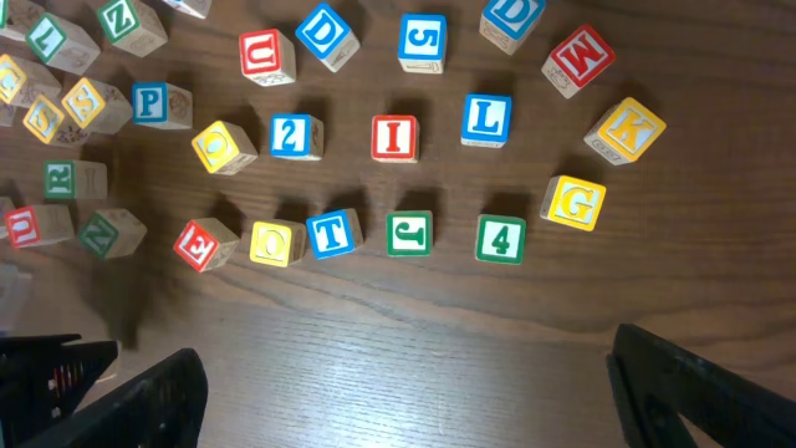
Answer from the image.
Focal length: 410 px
Input: To grab the block at pixel column 628, row 128, should the gripper move toward the left or right side of the image?
Output: right
Input: If someone looks at this photo as it is, which side, left or right, should they search for the wooden cube at pixel column 205, row 244?
Output: left
Input: If the picture were flipped upside down, would the blue-bordered cube at pixel column 424, row 26 be below the wooden cube at pixel column 205, row 244?
Output: yes
Input: After rotating the photo 90 degrees counterclockwise, is the blue-bordered cube at pixel column 424, row 26 higher or lower than the wooden cube at pixel column 205, row 244?
Output: higher
Input: In the camera view, does sliding the block at pixel column 628, row 128 toward the blue-bordered cube at pixel column 424, row 26 mean moving it left or right?
Output: left
Input: Taking image rows numbered from the bottom, is the row of the wooden cube at pixel column 205, row 244 minus the row of the blue-bordered cube at pixel column 424, row 26 positive or negative?
Output: negative
